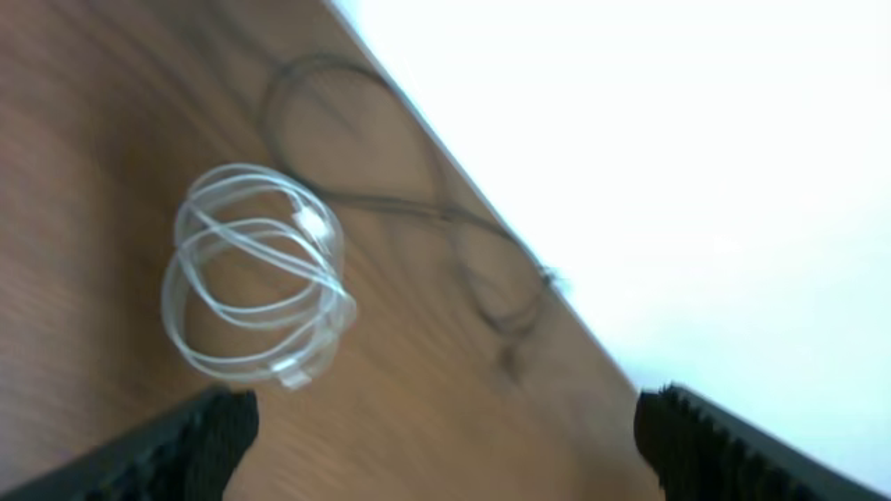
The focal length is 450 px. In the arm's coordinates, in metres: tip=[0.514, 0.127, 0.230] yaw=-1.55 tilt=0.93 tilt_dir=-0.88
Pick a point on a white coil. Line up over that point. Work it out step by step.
White coil: at (316, 312)
Going straight down, the gripper lands at: (142, 323)
Error right in the picture ≈ 0.115 m
Error up in the picture ≈ 0.003 m
Picture right, in the arm's axes = (cos(yaw), sin(yaw)) = (cos(-1.55), sin(-1.55)) = (0.021, -1.000)
Picture up, in the arm's axes = (-sin(yaw), cos(yaw)) = (1.000, 0.021)
Move = error right × picture right + error up × picture up = 0.115 × (0.021, -1.000) + 0.003 × (1.000, 0.021) = (0.005, -0.115) m
New position = tip + move = (0.514, 0.127) + (0.005, -0.115) = (0.519, 0.012) m
Distance to move = √(0.005² + (-0.115)²) = 0.115 m
Already lined up (within 0.02 m)? 0.115 ≥ 0.02, so no
